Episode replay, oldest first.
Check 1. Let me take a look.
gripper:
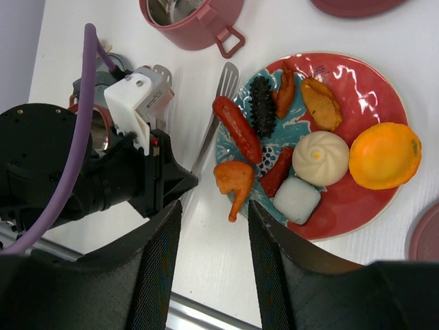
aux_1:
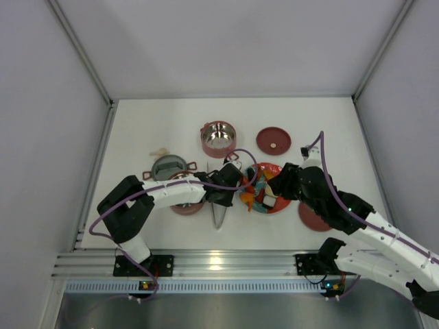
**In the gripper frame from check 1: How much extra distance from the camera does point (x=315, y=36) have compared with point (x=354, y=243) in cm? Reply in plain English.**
Measured from the camera, point (x=315, y=36) sits behind point (x=354, y=243) by 4.4 centimetres.

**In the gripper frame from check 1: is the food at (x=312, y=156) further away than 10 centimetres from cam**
Yes.

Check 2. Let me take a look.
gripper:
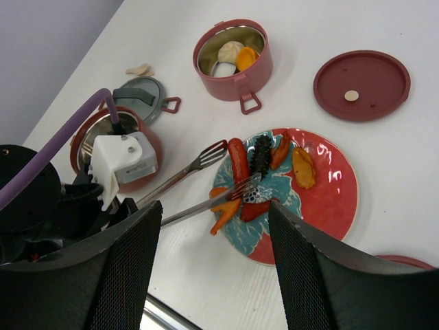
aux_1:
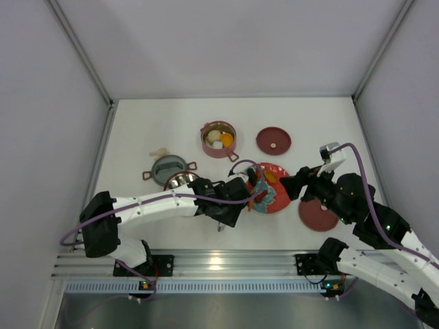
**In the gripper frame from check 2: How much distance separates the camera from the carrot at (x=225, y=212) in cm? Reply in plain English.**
The camera depth at the carrot at (x=225, y=212) is 40.3 centimetres.

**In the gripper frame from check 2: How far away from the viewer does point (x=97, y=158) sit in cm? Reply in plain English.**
Relative to the camera, point (x=97, y=158) sits at a depth of 25.6 centimetres.

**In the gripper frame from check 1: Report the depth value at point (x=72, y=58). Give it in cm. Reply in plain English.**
Relative to the camera, point (x=72, y=58) sits at a depth of 57.7 centimetres.

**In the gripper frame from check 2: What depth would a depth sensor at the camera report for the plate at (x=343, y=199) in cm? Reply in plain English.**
The depth of the plate at (x=343, y=199) is 37.0 centimetres.

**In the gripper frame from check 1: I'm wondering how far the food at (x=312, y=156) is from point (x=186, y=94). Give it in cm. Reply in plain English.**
Point (x=186, y=94) and the food at (x=312, y=156) sit about 22.9 centimetres from each other.

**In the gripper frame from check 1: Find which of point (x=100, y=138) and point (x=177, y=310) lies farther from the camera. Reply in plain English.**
Of point (x=100, y=138) and point (x=177, y=310), the one with the larger depth is point (x=100, y=138).

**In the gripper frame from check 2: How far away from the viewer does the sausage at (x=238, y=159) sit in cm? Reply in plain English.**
Relative to the camera, the sausage at (x=238, y=159) sits at a depth of 42.1 centimetres.

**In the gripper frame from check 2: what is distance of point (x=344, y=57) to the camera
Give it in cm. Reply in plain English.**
Measured from the camera, point (x=344, y=57) is 47.4 centimetres away.

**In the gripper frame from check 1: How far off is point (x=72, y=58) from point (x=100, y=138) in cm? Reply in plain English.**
The distance of point (x=100, y=138) from point (x=72, y=58) is about 25.8 centimetres.

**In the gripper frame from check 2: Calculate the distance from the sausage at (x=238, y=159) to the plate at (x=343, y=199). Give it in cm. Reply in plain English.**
The sausage at (x=238, y=159) and the plate at (x=343, y=199) sit about 16.1 centimetres from each other.

